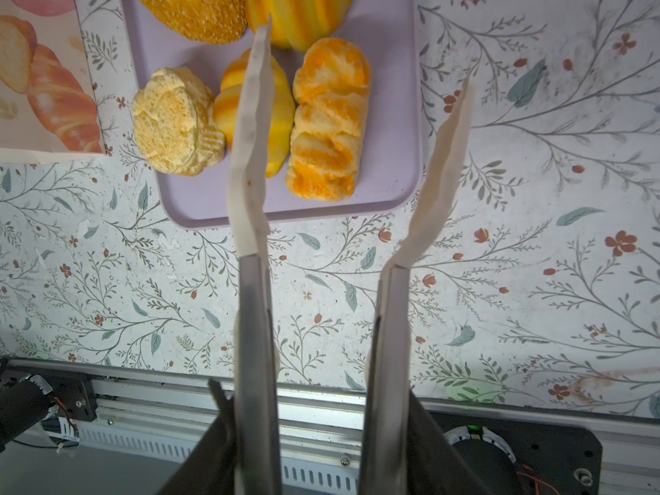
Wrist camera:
The depth at the ribbed roll at (328, 124) is 20.6 centimetres.
When point (278, 320) and point (28, 345) are compared by distance to the camera, the closer is point (278, 320).
The difference in camera distance, point (577, 379) minus point (249, 439), is 17.7 centimetres.
